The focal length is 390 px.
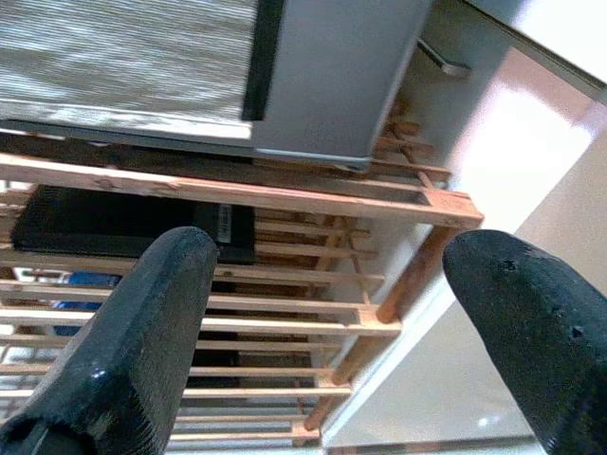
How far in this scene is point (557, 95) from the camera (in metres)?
0.27

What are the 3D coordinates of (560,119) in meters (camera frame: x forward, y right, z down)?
(0.263, 0.177, -0.071)

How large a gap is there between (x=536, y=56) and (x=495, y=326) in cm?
28.2

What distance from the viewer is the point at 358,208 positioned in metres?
0.29

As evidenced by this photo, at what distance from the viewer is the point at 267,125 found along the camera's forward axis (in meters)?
0.26

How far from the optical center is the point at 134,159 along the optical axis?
27.7 cm

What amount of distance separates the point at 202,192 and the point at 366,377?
408mm

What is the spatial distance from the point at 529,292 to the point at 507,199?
0.889ft

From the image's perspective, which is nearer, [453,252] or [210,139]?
[453,252]

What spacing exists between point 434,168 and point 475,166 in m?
0.04

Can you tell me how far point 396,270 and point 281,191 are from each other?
0.25 meters

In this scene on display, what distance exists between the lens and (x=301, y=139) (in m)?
0.27

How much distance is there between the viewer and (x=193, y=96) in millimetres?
243

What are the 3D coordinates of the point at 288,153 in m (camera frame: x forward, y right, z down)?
(0.278, -0.011, -0.050)

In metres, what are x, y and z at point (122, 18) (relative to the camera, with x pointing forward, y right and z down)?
(0.210, -0.099, -0.112)

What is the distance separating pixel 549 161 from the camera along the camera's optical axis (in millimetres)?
271

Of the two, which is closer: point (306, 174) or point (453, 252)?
point (453, 252)

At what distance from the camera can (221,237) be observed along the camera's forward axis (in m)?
0.45

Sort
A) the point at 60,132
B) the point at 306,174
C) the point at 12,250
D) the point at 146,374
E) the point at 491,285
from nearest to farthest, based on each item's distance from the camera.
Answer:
the point at 146,374
the point at 491,285
the point at 60,132
the point at 306,174
the point at 12,250

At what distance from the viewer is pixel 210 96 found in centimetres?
24.4

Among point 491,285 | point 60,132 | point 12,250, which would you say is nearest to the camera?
point 491,285

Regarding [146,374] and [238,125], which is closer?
[146,374]

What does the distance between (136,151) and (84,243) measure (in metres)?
0.18
